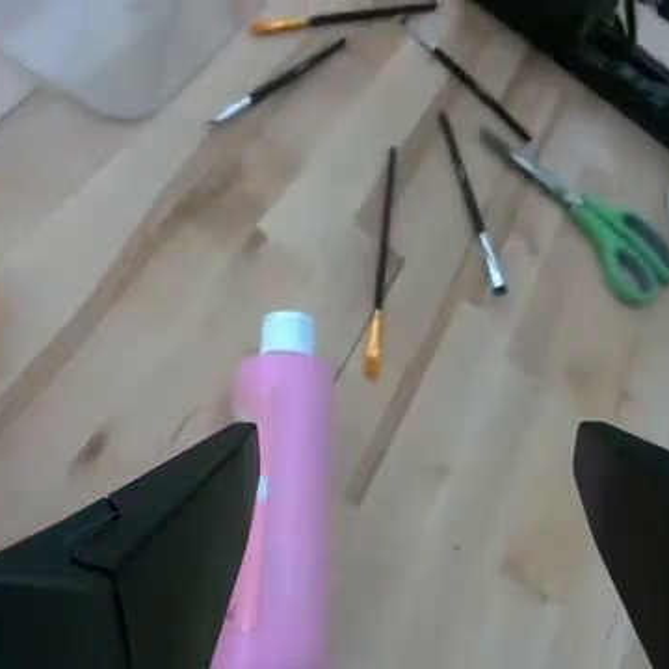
Which side of the pink bottle at pixel (275, 630) is its near side to the gripper, left or right, as the camera sees it?
right
Rejecting the object shown lower in the frame, which of the white cap at pixel (288, 326) or the pink bottle at pixel (275, 630) would be chosen?
the white cap
